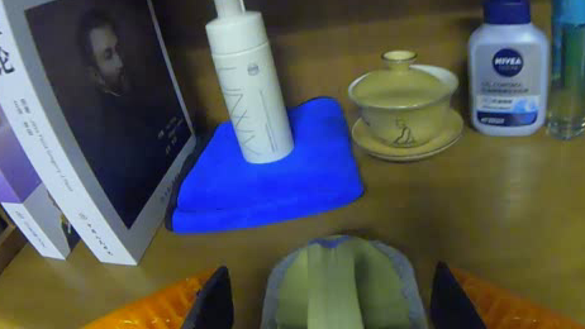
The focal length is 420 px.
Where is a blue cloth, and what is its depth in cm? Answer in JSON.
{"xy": [234, 195], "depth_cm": 27.1}
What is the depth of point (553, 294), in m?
0.175
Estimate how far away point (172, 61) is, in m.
0.391
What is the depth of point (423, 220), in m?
0.251
